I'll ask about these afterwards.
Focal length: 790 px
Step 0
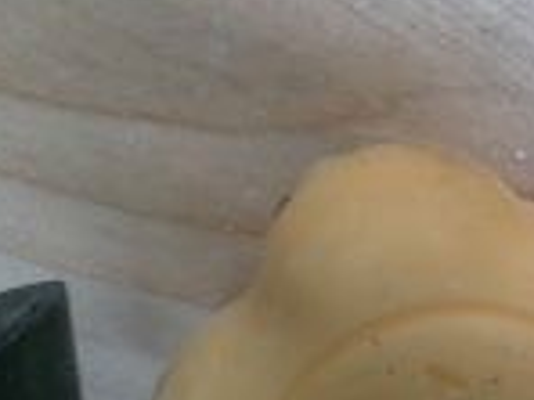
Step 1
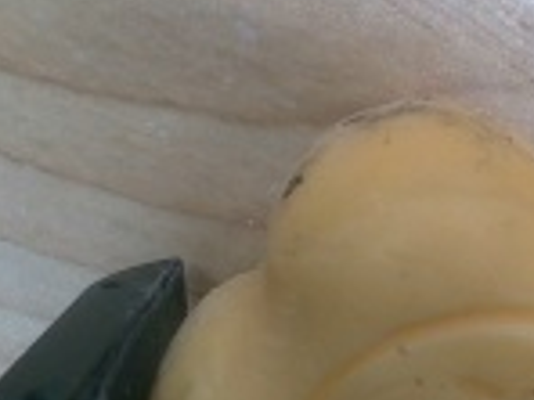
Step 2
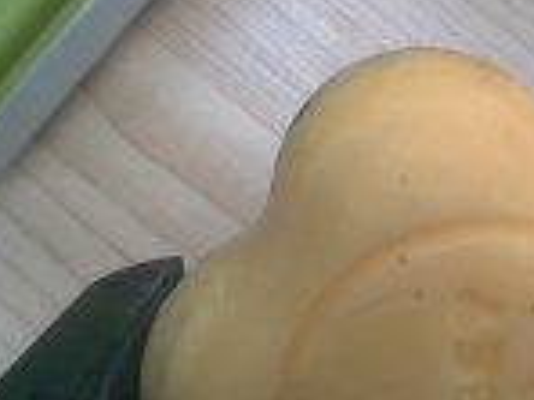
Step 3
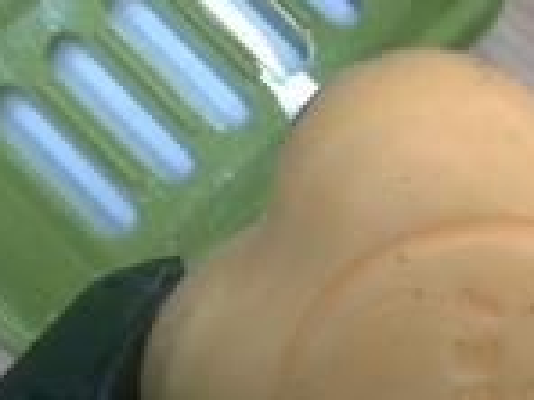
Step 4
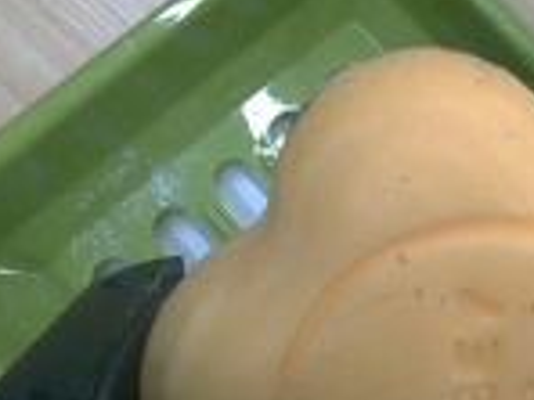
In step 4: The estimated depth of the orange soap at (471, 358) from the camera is 0.060 metres.
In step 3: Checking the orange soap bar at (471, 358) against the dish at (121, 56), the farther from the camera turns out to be the dish.
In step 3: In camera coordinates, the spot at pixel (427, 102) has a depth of 0.065 metres.
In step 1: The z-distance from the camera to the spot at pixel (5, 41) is 0.104 metres.
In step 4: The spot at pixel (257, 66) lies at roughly 0.184 metres from the camera.
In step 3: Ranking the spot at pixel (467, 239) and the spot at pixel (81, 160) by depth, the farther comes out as the spot at pixel (81, 160).
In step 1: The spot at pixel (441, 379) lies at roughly 0.058 metres from the camera.
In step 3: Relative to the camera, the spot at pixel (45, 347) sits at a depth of 0.079 metres.
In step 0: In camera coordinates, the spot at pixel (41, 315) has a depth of 0.084 metres.
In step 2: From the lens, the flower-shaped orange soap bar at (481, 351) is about 0.060 metres away.
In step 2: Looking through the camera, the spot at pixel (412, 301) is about 0.061 metres away.
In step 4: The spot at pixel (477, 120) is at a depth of 0.064 metres.
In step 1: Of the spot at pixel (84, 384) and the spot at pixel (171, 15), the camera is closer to the spot at pixel (84, 384).
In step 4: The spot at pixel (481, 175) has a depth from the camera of 0.061 metres.
